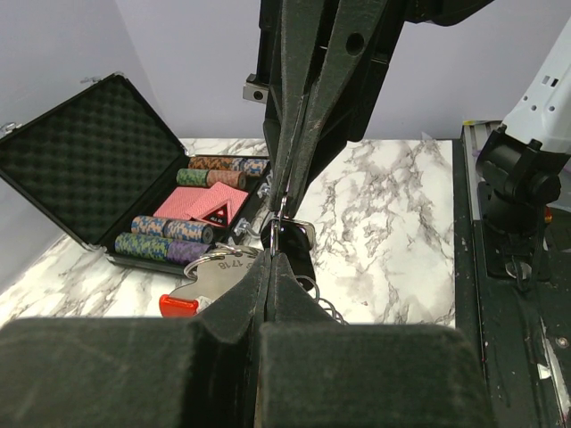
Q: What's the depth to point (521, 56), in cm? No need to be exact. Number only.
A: 62
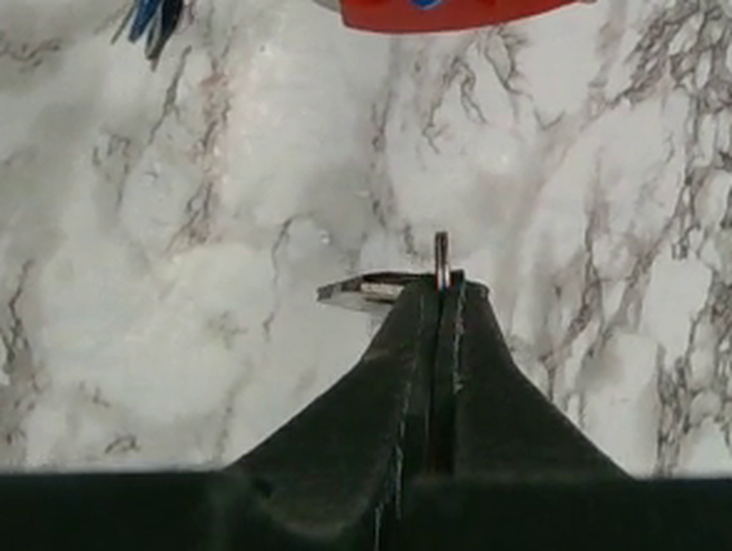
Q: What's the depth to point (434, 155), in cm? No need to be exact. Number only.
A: 47
